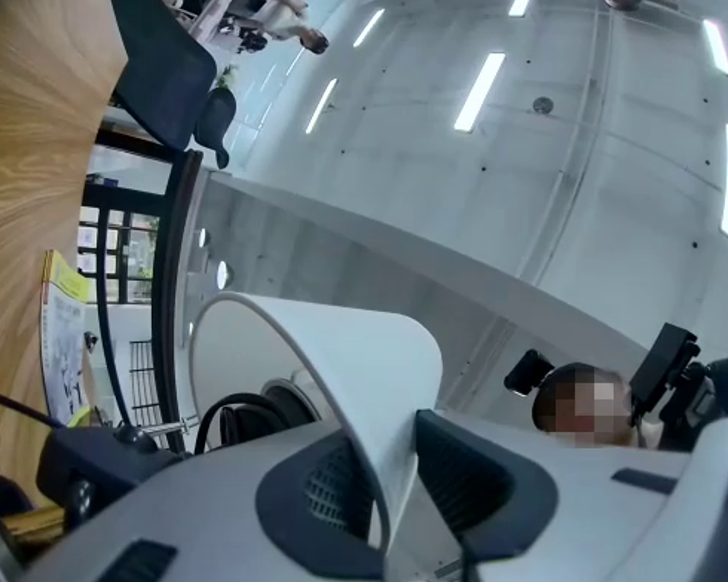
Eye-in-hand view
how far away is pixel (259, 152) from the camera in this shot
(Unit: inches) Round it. About 167 inches
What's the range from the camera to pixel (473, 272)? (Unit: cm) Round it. About 116 centimeters
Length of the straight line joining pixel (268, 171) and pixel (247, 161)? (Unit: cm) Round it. About 49 centimeters
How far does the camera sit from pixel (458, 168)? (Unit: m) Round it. About 2.65 meters
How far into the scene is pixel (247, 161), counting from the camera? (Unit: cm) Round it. About 423 centimeters
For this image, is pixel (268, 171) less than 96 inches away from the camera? No
